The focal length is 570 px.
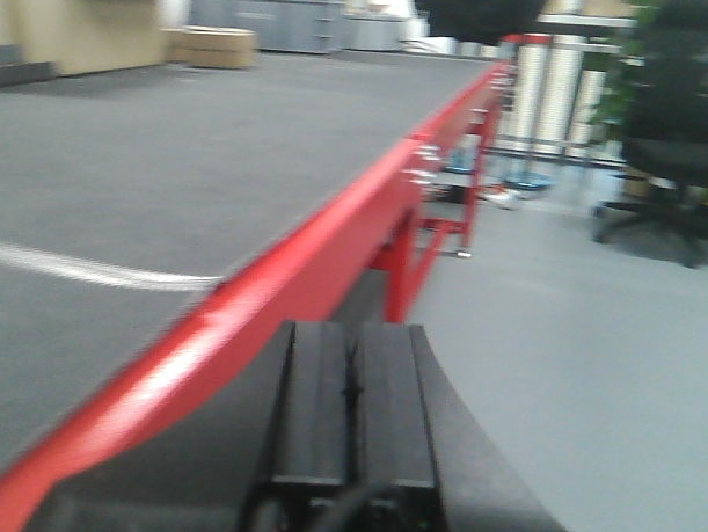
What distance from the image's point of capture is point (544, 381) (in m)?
2.09

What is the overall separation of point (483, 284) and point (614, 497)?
4.088 ft

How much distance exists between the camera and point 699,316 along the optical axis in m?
2.57

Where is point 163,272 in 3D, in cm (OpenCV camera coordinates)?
(-15.2, 0.5, 45.6)

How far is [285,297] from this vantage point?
478mm

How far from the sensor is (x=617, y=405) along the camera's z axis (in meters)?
2.00

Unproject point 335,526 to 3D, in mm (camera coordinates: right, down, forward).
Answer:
(-2, 33, 74)

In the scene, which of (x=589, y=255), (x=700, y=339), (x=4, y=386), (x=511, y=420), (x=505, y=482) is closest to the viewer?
(x=505, y=482)

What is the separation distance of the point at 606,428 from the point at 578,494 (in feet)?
1.17

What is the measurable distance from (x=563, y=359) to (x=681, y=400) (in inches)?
15.59

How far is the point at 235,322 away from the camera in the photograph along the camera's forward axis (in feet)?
1.31

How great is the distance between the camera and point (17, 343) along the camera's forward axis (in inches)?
13.76

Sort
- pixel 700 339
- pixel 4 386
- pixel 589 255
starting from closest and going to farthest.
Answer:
pixel 4 386 → pixel 700 339 → pixel 589 255

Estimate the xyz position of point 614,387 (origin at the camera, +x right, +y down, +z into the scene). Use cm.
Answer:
(92.0, 42.9, 208.4)

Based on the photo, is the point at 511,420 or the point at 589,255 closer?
the point at 511,420

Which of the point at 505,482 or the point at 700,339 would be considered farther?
the point at 700,339

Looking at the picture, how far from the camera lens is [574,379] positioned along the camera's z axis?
83.34 inches

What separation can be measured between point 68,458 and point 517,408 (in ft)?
6.08

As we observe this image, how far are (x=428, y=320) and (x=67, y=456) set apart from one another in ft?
7.26

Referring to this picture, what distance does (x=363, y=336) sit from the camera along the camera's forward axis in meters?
0.11

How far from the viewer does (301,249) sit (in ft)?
1.74

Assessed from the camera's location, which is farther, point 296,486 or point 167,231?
point 167,231

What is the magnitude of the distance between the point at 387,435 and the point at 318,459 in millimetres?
11
